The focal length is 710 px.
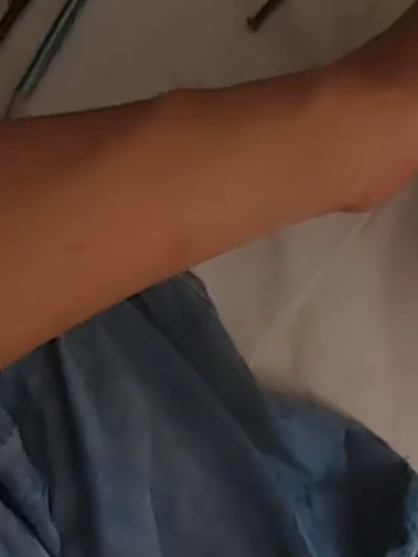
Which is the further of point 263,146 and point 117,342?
point 117,342

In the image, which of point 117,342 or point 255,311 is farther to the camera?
point 255,311

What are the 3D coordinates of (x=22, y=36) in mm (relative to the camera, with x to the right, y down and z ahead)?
(-95, -123, 366)

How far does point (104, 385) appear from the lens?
28.0cm

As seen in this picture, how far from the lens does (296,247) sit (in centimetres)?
36.5

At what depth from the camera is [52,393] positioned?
0.883 ft

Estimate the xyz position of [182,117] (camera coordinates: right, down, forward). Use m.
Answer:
(-0.008, -0.049, 0.217)

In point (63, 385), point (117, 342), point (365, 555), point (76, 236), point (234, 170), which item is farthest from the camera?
point (365, 555)

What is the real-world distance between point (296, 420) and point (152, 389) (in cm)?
9.3

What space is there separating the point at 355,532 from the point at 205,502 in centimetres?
9.5

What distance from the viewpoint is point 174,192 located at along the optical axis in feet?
0.72

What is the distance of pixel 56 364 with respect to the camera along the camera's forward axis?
267 mm

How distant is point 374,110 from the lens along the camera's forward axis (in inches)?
9.39

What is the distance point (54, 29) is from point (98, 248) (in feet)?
0.65

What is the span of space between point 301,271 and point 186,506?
0.14 meters

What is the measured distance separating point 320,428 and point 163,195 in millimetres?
201

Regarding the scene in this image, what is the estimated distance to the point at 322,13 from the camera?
360mm

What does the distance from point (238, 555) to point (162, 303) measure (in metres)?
0.12

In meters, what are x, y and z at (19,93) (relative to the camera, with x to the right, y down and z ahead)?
(-0.097, -0.094, 0.365)

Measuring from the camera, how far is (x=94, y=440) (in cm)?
26.8

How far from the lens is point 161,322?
0.35m

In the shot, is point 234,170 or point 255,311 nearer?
point 234,170

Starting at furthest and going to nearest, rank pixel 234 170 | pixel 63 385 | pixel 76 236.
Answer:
pixel 63 385 > pixel 234 170 > pixel 76 236
